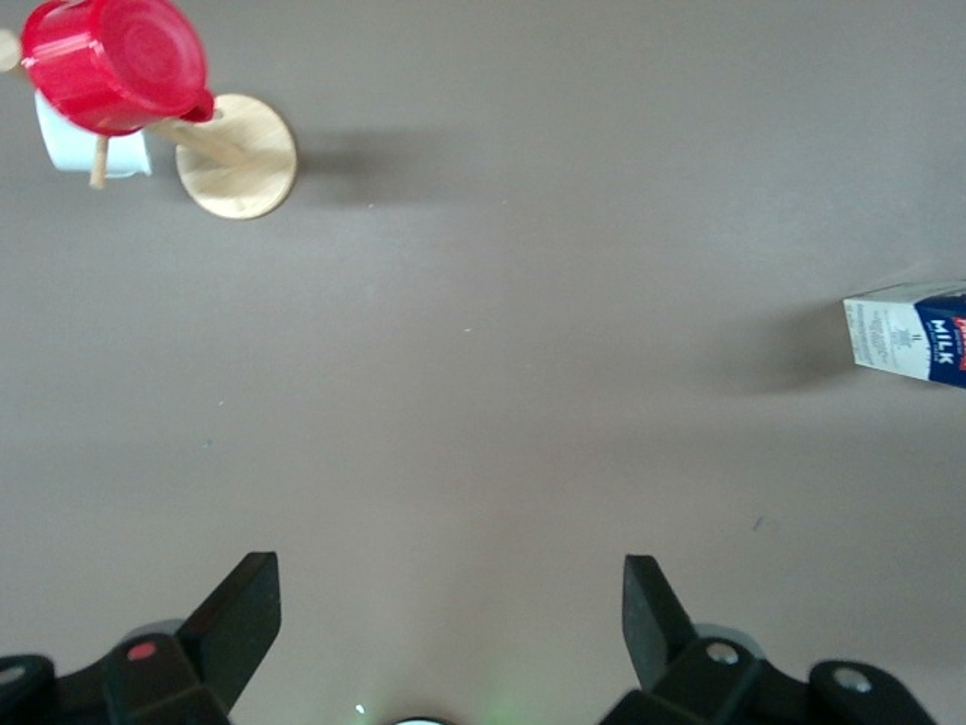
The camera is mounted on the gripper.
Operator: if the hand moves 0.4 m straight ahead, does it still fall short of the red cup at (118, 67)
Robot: no
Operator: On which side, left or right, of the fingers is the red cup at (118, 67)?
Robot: left
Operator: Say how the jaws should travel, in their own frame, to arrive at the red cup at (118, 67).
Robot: left 0.198 m, up 0.217 m, forward 0.182 m
